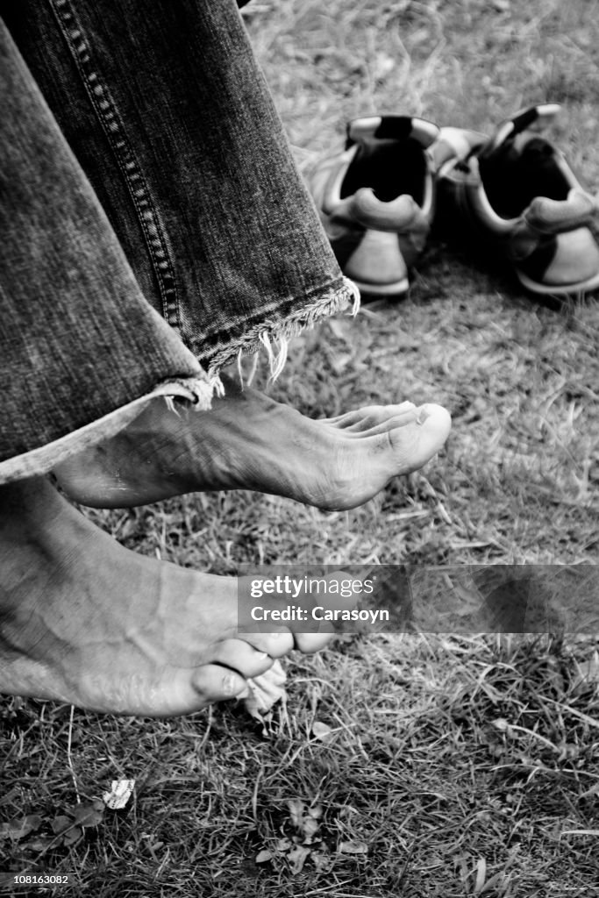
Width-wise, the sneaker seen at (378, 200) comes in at 91 mm.
